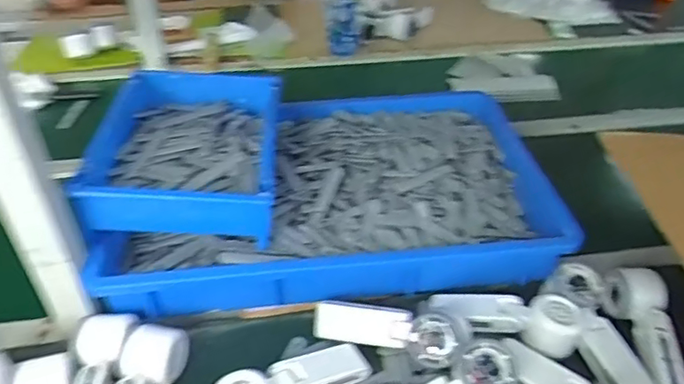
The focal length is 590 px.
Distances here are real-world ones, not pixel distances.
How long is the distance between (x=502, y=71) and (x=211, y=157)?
0.764m

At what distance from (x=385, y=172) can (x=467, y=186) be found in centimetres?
11.7

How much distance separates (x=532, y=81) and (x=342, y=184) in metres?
0.598

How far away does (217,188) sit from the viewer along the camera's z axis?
0.702 metres

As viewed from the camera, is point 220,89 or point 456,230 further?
point 220,89

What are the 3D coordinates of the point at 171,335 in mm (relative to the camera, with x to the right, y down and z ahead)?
(-180, 152, 623)

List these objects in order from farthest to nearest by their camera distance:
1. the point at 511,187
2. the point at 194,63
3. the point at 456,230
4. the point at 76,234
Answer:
1. the point at 194,63
2. the point at 511,187
3. the point at 456,230
4. the point at 76,234

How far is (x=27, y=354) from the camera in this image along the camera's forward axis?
62.7cm

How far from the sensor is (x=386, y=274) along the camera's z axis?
0.660 metres

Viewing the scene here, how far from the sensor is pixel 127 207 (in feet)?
2.170

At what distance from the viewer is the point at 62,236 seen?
60.1cm

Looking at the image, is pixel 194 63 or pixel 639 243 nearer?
pixel 639 243

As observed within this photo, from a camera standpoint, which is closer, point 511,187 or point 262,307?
point 262,307

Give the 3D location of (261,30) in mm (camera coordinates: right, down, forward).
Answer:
(-189, -378, 1383)

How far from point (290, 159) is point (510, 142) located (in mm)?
319

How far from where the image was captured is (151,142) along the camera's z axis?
74.7cm

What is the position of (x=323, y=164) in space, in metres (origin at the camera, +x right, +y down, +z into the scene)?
(-0.026, -0.039, 0.835)

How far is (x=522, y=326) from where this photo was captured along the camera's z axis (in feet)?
2.160

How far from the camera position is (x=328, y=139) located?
0.869 m

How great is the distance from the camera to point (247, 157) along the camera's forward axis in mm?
742

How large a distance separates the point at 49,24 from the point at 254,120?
0.882 m

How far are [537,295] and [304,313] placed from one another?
283mm

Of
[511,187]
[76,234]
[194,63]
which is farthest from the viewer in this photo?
[194,63]
